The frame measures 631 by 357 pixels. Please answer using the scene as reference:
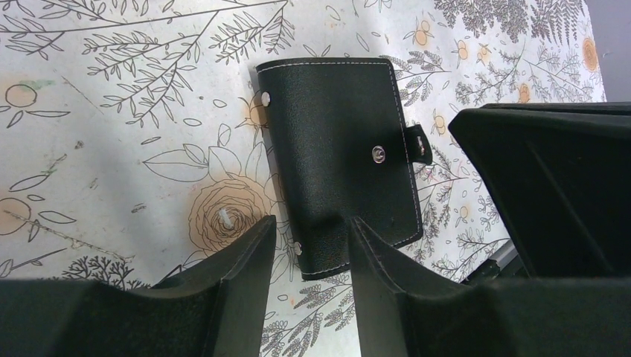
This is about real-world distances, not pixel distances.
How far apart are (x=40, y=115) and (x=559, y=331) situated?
0.152 metres

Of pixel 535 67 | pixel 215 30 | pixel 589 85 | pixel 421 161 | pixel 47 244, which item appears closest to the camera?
pixel 47 244

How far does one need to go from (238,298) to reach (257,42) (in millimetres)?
126

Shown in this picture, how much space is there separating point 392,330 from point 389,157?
119 millimetres

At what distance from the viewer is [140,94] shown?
130 mm

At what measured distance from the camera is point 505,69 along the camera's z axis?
10.92 inches

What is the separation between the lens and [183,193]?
0.137 m

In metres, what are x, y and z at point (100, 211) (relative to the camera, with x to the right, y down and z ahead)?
(-0.083, 0.011, 0.121)

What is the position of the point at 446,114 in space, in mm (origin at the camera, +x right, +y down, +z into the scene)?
(94, -49, 231)

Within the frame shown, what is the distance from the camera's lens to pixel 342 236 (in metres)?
0.158

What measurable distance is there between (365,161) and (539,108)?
0.253ft

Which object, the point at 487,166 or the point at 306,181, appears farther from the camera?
the point at 306,181

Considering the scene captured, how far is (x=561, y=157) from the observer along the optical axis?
105 millimetres

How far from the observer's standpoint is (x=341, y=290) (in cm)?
17.6

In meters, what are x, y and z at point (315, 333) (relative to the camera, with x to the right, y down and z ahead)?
(-0.001, 0.079, 0.166)

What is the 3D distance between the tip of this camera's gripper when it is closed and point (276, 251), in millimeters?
25

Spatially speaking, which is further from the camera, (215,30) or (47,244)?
(215,30)

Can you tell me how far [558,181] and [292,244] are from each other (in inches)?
4.47

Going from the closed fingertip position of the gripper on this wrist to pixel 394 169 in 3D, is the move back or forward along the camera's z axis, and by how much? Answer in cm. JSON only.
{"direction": "forward", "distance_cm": 2.5}

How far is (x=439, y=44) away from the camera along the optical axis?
232 mm

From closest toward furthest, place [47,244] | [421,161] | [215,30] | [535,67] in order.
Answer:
[47,244]
[215,30]
[421,161]
[535,67]

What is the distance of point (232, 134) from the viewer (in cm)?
14.9

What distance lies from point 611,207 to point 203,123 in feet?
0.499

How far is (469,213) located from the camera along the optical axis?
0.785ft

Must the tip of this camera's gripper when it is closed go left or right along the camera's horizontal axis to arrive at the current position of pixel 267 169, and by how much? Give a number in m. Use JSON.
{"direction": "left", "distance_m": 0.022}

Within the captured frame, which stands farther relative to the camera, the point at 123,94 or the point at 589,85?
the point at 589,85

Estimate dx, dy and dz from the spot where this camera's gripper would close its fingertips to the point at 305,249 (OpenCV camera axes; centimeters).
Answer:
(-0.3, 1.3, 0.3)
